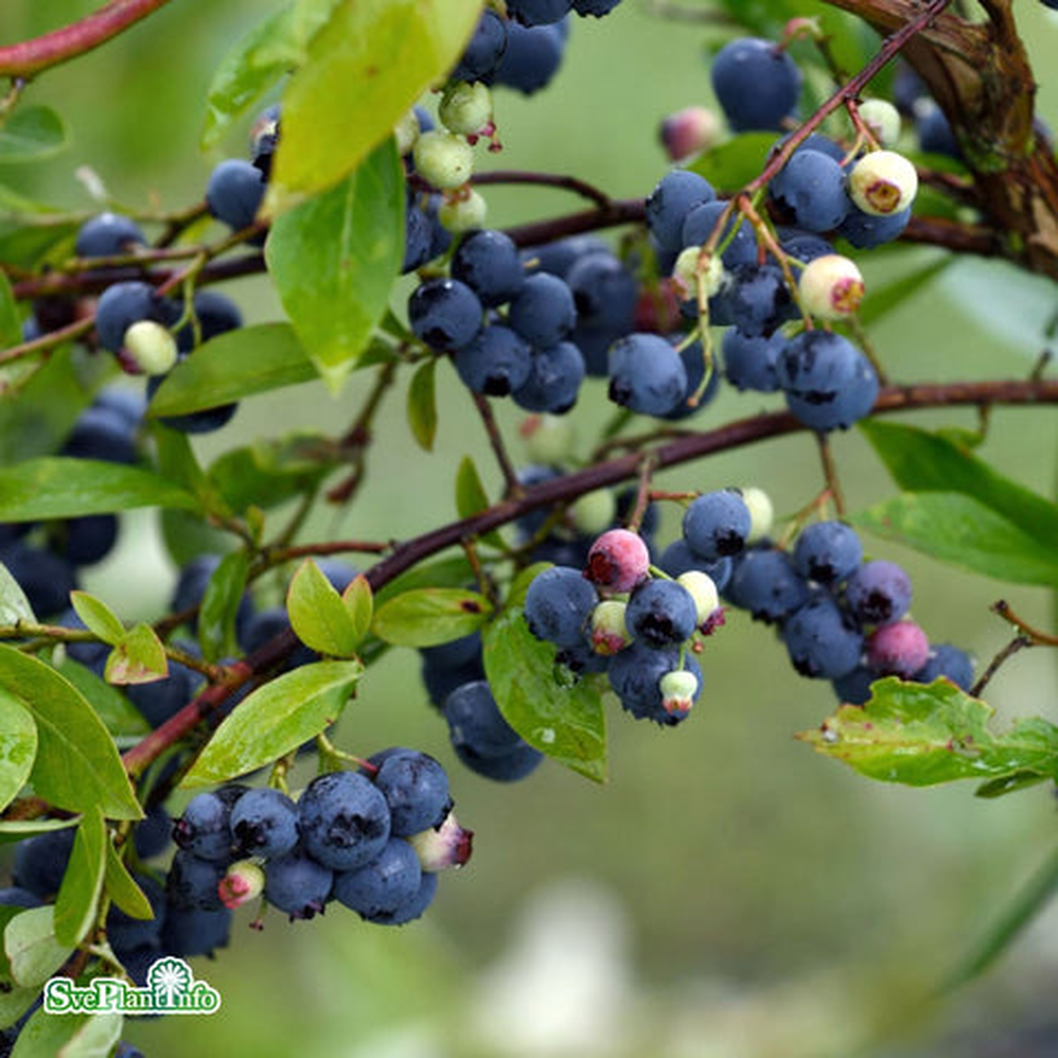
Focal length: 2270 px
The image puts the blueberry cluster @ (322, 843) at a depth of 13.1 inches.
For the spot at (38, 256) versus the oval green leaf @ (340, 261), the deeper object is the spot at (38, 256).
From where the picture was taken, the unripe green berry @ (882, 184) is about 13.0 inches away.
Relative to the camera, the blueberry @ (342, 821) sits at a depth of 13.0 inches.
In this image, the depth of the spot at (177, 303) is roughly 15.7 inches.
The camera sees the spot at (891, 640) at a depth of 14.8 inches.
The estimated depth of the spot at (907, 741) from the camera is 13.7 inches.
